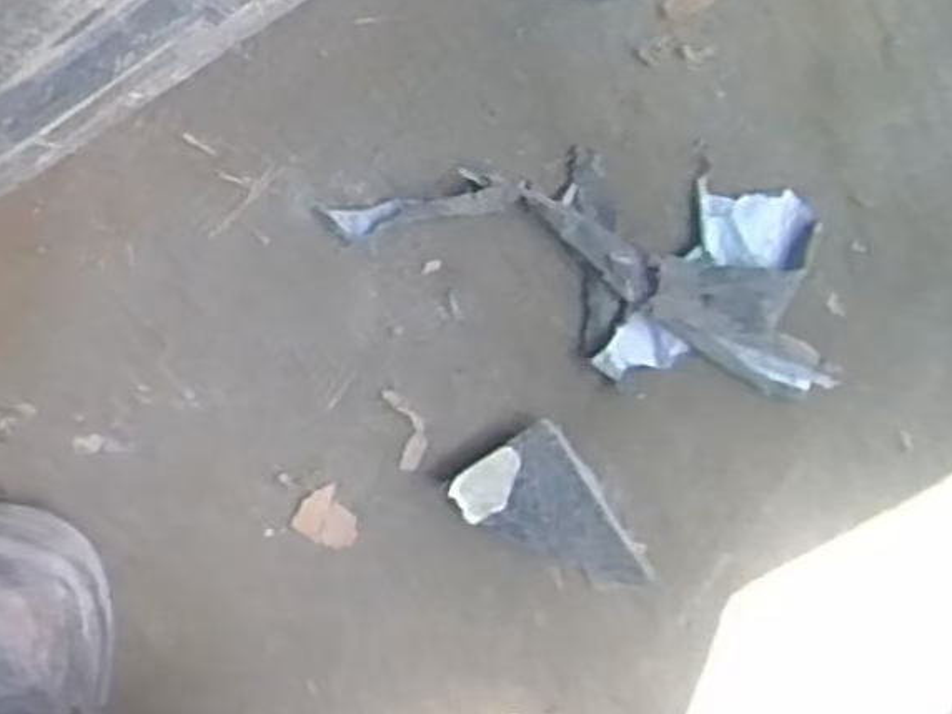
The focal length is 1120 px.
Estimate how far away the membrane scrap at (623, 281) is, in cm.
49.9
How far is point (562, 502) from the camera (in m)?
0.508
